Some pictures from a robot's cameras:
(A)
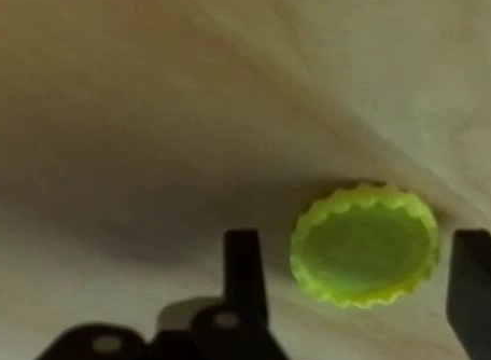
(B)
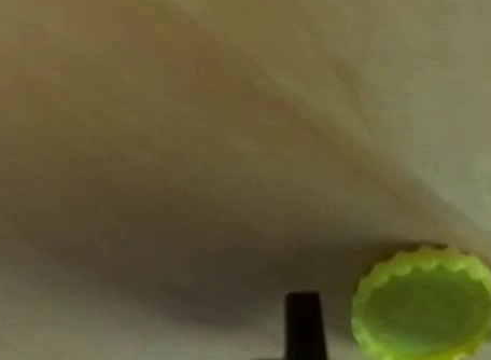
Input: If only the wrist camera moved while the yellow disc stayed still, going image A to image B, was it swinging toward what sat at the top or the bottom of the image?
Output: the top
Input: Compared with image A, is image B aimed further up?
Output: yes
